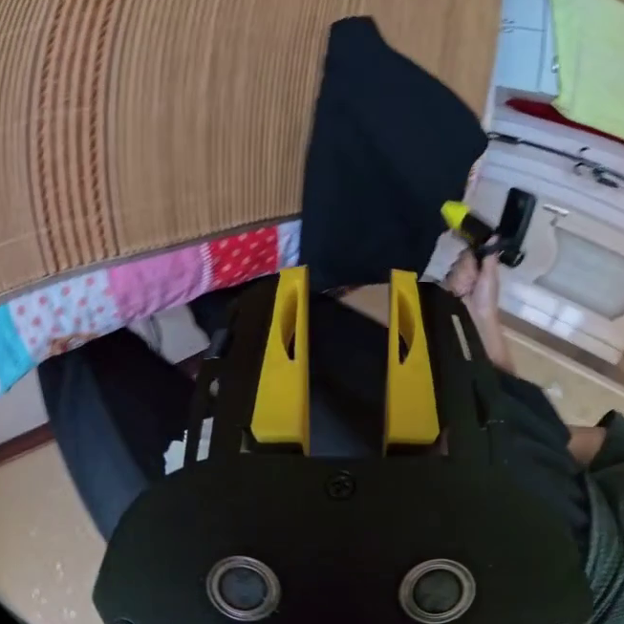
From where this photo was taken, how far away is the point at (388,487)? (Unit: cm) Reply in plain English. The scene depth at the point at (388,487) is 4.9 centimeters.
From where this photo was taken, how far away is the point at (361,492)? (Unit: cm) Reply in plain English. The scene depth at the point at (361,492) is 4.9 centimeters.
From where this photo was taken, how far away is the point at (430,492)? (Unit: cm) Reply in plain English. The scene depth at the point at (430,492) is 4.7 centimeters.
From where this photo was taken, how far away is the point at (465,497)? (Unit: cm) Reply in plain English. The scene depth at the point at (465,497) is 4.4 centimeters.
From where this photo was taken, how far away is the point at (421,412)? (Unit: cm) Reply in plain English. The scene depth at the point at (421,412) is 6.8 centimeters.
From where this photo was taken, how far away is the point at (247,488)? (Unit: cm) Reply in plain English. The scene depth at the point at (247,488) is 5.2 centimeters.
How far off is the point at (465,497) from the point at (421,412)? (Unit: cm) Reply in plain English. The 3D distance between the point at (421,412) and the point at (465,497) comes to 2.7 centimeters.
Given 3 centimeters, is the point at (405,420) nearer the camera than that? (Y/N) N.
